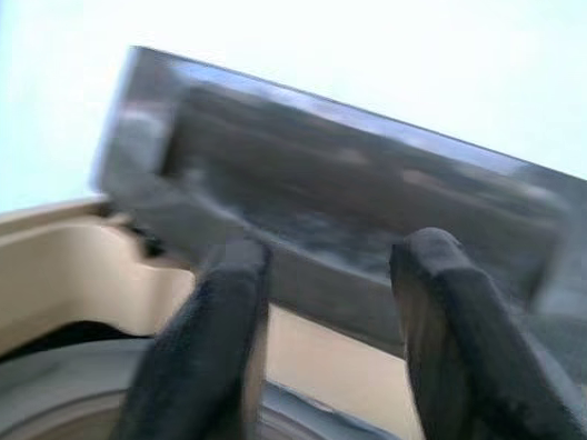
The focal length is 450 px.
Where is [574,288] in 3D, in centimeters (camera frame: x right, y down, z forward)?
(20.1, 4.9, 31.9)

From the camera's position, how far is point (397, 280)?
106mm

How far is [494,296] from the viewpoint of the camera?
7.3 cm

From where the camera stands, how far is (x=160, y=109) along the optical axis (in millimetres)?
434

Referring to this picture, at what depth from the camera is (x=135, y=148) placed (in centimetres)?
43.8

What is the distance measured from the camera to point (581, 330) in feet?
1.042

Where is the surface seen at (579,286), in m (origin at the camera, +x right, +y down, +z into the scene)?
(0.205, 0.047, 0.319)

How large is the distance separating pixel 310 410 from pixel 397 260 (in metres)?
0.328

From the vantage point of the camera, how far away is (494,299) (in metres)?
0.071

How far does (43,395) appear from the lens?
36.7 cm

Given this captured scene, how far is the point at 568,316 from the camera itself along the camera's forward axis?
32.0 centimetres

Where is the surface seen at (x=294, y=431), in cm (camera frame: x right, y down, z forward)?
(0.1, 18.3, 38.7)

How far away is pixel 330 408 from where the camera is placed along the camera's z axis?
1.273ft

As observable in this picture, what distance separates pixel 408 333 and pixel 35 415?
370mm
